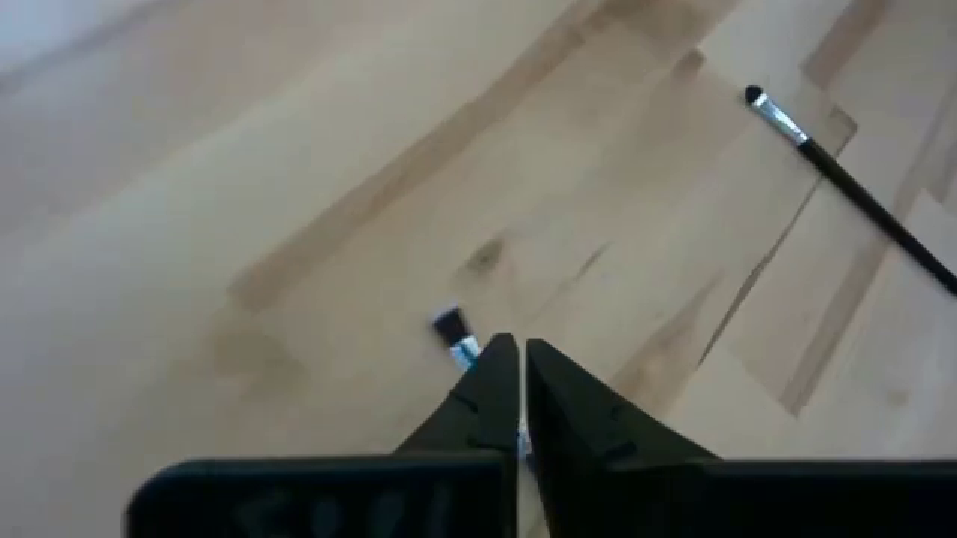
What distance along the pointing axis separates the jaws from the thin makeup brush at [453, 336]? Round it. 5 centimetres
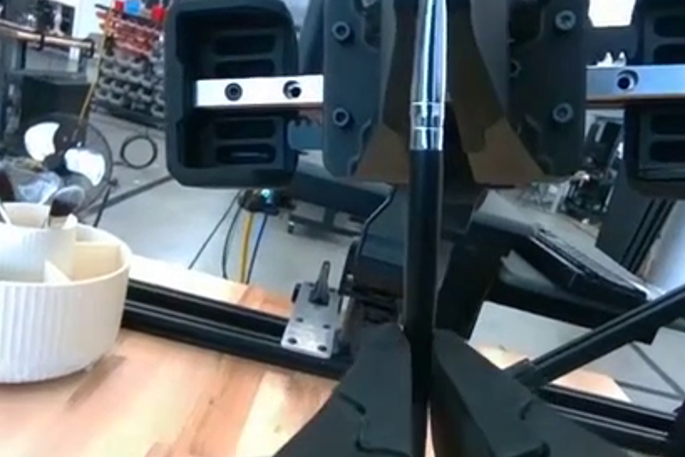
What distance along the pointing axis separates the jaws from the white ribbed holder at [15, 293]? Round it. 23 centimetres
